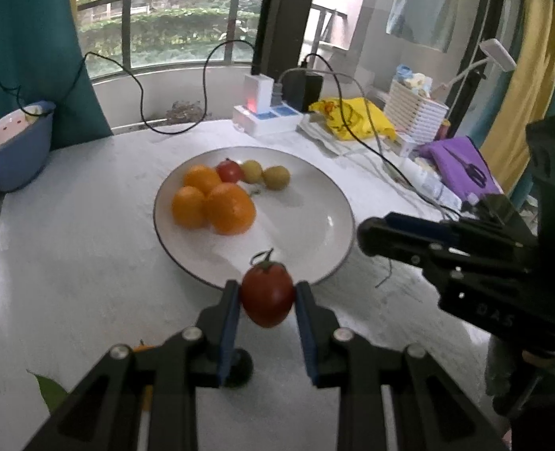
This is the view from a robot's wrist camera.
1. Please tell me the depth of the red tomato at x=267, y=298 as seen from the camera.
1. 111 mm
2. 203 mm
1.
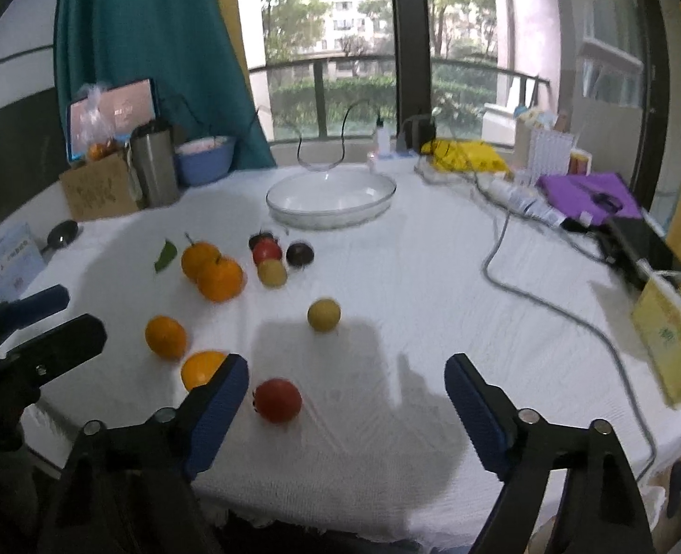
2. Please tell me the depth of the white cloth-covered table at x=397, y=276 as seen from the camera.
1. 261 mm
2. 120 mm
1.
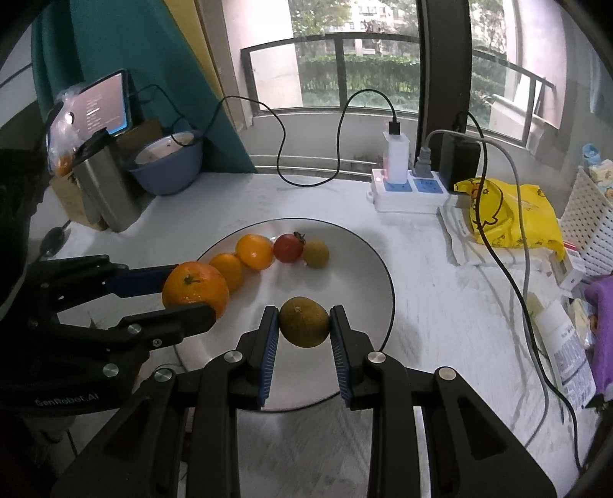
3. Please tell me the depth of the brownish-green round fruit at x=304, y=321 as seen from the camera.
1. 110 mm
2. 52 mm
1.
